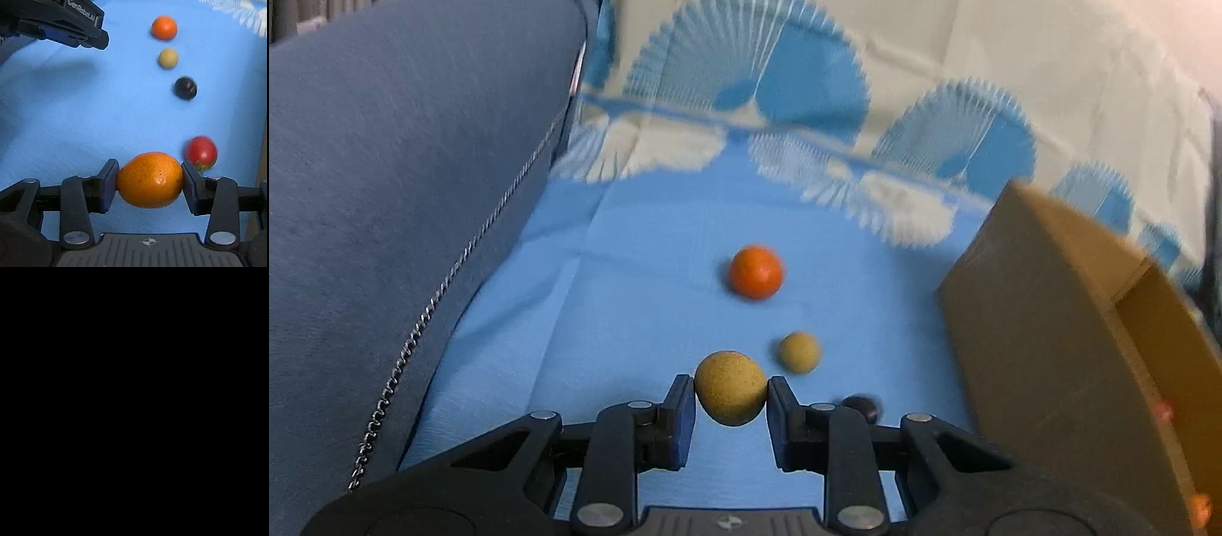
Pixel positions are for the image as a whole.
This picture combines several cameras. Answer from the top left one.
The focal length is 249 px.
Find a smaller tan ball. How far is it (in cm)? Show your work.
Location: (168, 57)
Edges: (163, 68), (173, 49)
Apparent span = sqrt((173 - 163)^2 + (68 - 49)^2) = 21 px
True span: about 2.9 cm
Distance = focal length * true span / apparent span = 249 * 2.9 / 21 = 34.4 cm
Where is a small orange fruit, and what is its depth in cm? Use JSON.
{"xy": [164, 27], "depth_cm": 35.5}
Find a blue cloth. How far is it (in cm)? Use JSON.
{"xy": [73, 117], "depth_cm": 26.3}
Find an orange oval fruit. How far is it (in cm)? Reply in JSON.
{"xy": [150, 179], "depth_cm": 11.6}
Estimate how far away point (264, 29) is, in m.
0.41
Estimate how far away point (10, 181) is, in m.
0.20
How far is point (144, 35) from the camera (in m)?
0.38
